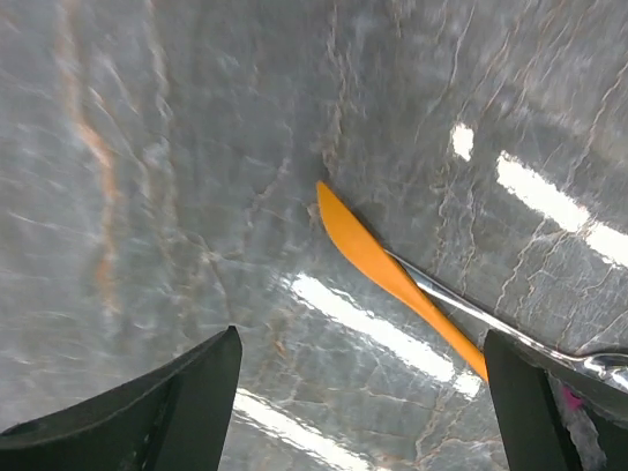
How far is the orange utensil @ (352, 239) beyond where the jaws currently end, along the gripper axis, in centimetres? 5.4
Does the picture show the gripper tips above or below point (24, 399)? Above
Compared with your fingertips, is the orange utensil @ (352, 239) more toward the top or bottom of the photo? Top
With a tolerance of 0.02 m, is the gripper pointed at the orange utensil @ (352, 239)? Yes
